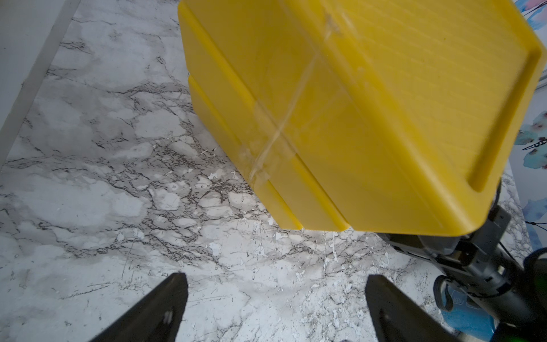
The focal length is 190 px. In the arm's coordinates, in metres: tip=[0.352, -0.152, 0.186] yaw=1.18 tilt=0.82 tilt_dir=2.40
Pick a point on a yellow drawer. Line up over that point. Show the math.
Yellow drawer: pixel (369, 100)
Where the gripper would land: (231, 253)
Offset right in the image ≈ 0.022 m
Offset up in the image ≈ 0.070 m
Image right, in the arm's axes = (cos(yaw), sin(yaw)) = (cos(1.18), sin(1.18)) = (0.381, 0.925)
Image up, in the arm's axes = (-sin(yaw), cos(yaw)) = (-0.925, 0.381)
Move = offset right · image right + offset up · image up = 0.022 · (0.381, 0.925) + 0.070 · (-0.925, 0.381) = (-0.056, 0.047) m
Goal = tip + move = (0.352, -0.152) + (-0.056, 0.047) = (0.296, -0.105) m
Distance to move = √((-0.056)² + 0.047²) = 0.073 m
Lined up before the move (within 0.02 m)? 0.073 ≥ 0.02, so no
